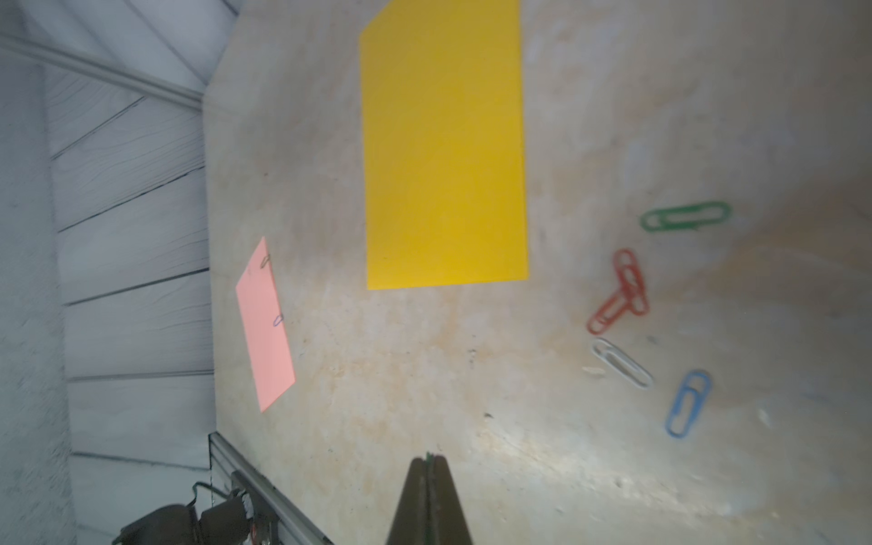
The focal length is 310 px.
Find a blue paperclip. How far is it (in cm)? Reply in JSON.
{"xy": [701, 394], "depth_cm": 12.2}
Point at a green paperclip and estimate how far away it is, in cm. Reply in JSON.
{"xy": [664, 224], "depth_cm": 12.8}
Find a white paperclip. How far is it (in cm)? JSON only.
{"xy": [604, 349], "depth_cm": 14.5}
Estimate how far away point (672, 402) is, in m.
0.128
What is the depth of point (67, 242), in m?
0.547
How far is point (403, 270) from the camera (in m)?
0.237
